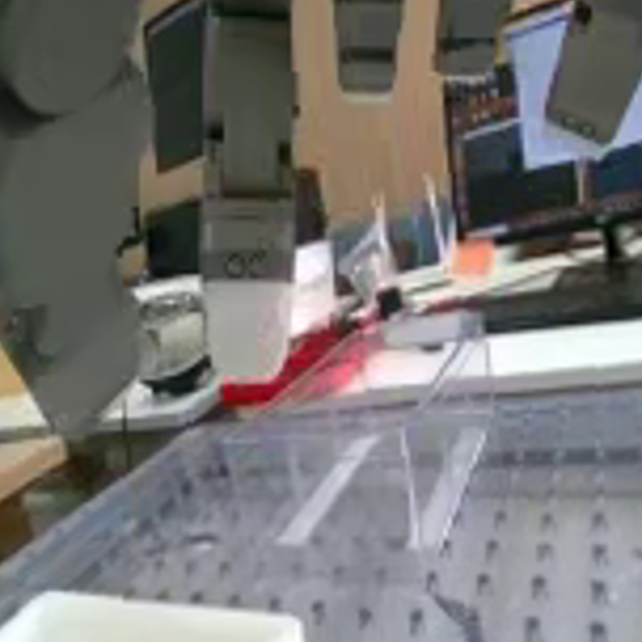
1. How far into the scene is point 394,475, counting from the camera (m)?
0.272
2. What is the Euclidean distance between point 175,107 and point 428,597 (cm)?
145.1
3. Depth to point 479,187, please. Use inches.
43.2
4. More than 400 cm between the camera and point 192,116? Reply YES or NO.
NO
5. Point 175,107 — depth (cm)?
154.4
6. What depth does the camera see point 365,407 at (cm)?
46.0
